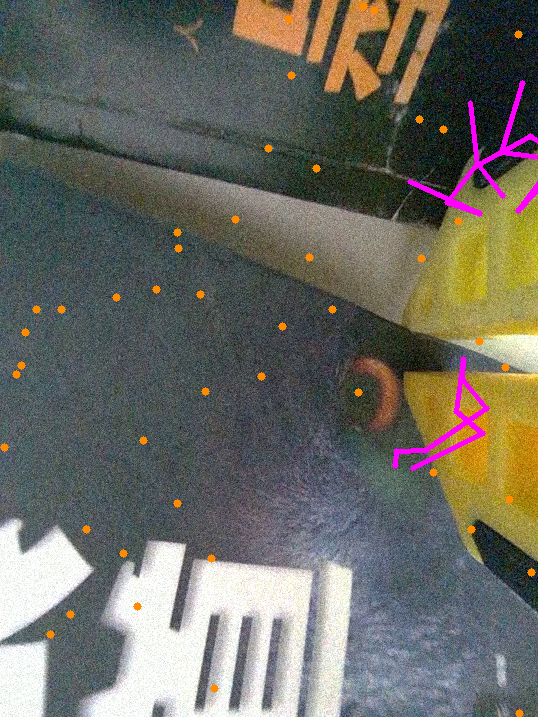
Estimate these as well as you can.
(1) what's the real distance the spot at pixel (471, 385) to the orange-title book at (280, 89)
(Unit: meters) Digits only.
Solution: 0.051
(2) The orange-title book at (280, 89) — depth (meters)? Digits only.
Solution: 0.062
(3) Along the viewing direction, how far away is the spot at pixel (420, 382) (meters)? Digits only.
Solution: 0.081
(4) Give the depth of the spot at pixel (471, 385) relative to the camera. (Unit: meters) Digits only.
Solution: 0.064
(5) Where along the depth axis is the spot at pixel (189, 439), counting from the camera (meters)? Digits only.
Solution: 0.076
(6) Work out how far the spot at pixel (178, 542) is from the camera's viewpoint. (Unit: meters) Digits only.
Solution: 0.073
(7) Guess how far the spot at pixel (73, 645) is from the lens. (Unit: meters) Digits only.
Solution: 0.066
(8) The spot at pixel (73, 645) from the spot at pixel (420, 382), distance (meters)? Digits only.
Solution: 0.071
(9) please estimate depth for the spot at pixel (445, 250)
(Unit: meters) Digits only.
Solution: 0.072
